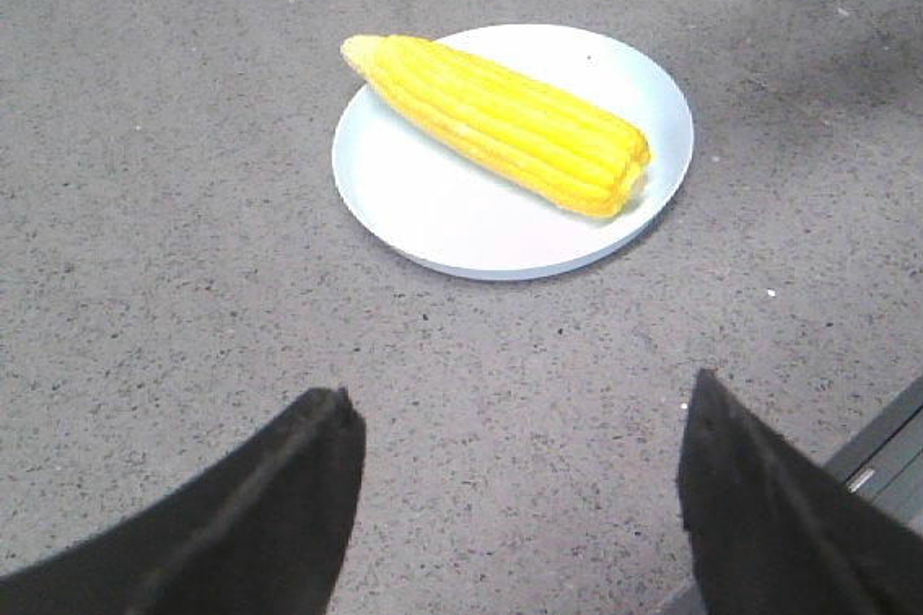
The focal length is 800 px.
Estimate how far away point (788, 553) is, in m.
0.085
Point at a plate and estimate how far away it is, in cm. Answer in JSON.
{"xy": [440, 210], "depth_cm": 39.5}
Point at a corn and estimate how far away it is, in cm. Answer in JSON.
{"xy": [518, 126], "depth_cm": 37.3}
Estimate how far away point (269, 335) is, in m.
0.360
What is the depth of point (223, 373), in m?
0.349
